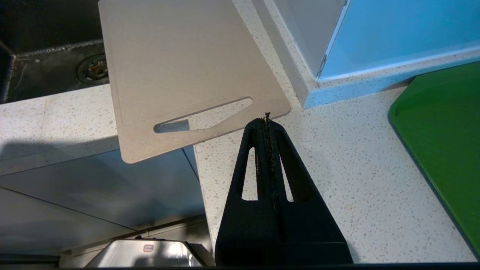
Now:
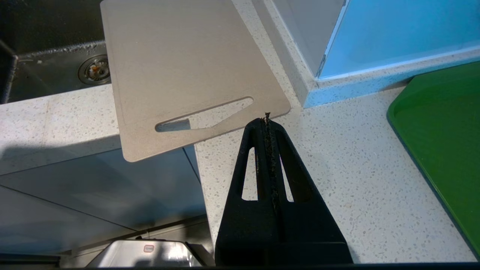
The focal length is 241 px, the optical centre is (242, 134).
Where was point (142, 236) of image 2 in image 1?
[142, 235]
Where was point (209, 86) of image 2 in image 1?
[208, 86]
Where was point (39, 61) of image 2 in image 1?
[37, 60]
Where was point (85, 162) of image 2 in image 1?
[84, 163]
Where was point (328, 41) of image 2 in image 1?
[329, 41]
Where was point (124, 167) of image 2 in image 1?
[123, 167]
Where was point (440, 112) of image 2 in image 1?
[441, 113]
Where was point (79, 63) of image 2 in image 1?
[78, 63]
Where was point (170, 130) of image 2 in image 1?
[169, 131]
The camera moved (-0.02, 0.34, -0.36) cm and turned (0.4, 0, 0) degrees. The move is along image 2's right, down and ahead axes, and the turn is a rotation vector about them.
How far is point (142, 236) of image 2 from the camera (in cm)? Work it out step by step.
In image 1: (142, 235)
Lens distortion: small
With the camera's turn undone = (142, 235) rotated by (-0.4, 0, 0) degrees = (142, 237)
Shift in y = 237 - 236 = 1 px, too small to triangulate
Depth by eye ≈ 112.1 cm
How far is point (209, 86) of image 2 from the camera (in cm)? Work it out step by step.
In image 1: (208, 86)
Lens distortion: small
With the camera's turn undone = (208, 86) rotated by (-0.4, 0, 0) degrees = (208, 88)
Shift in y = 88 - 86 = 2 px, too small to triangulate
Depth by eye ≈ 38.4 cm
